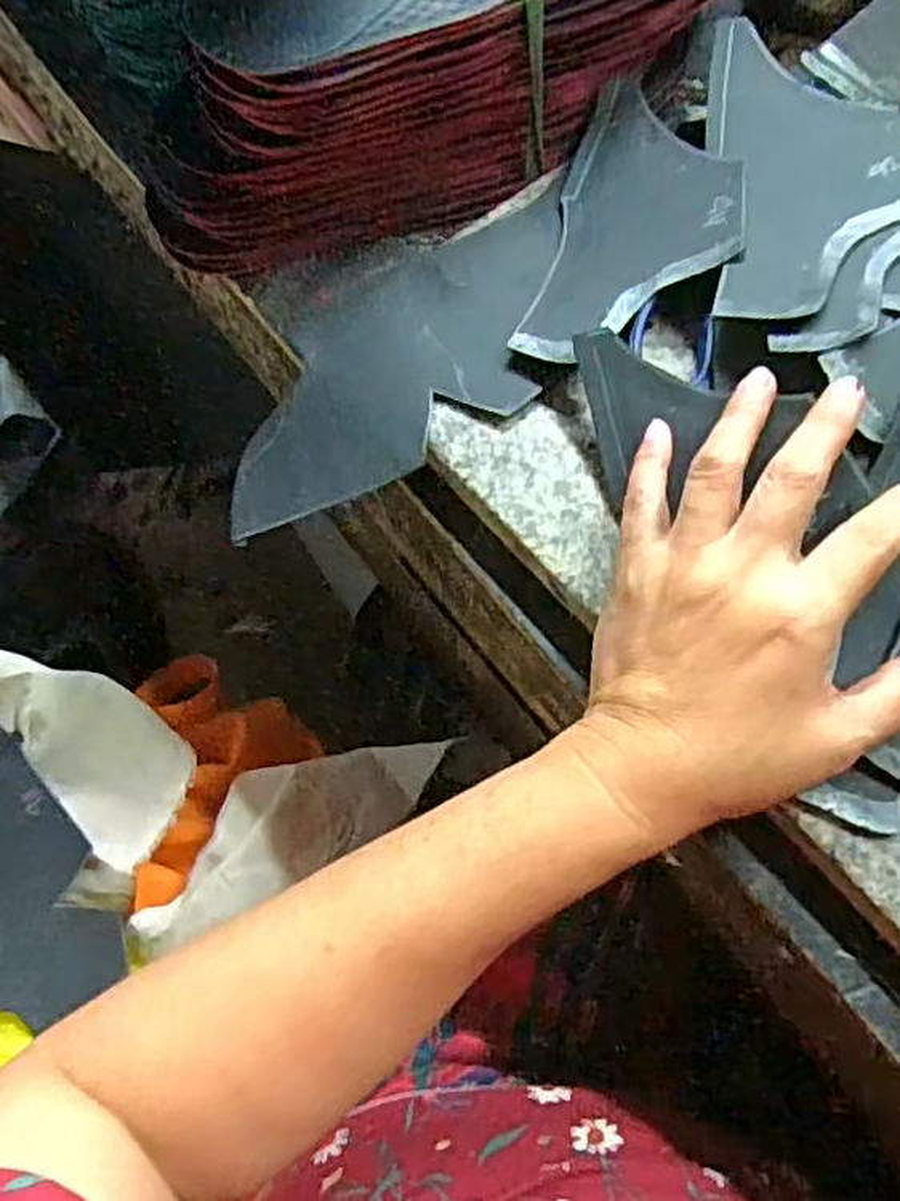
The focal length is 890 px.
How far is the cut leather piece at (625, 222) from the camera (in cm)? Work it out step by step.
Endpoints: (629, 79), (533, 359)
Physical span ≈ 12.8 cm
Span in pixels = √((629 - 533)² + (359 - 79)²) = 296 px
Depth = focal length · physical span / span in pixels = 890 · 12.8 / 296 = 38.5 cm
